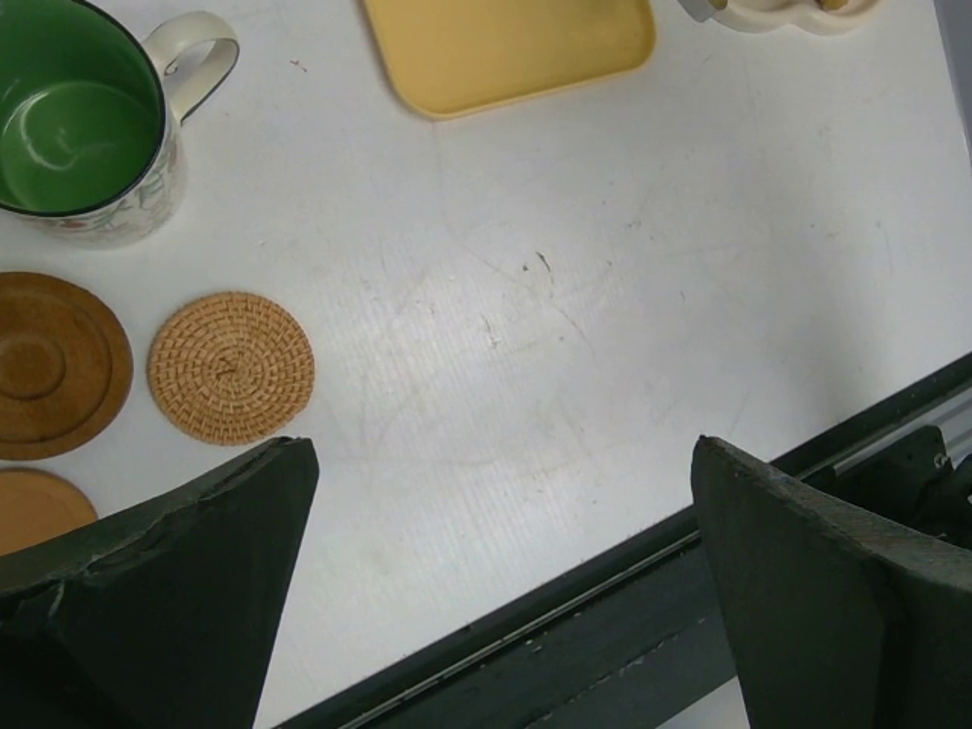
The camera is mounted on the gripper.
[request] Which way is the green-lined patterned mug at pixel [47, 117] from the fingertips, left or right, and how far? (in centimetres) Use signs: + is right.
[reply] -26.6
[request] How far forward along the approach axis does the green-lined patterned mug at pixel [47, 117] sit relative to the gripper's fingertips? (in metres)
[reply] 0.272
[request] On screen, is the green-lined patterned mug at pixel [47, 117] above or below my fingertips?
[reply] above
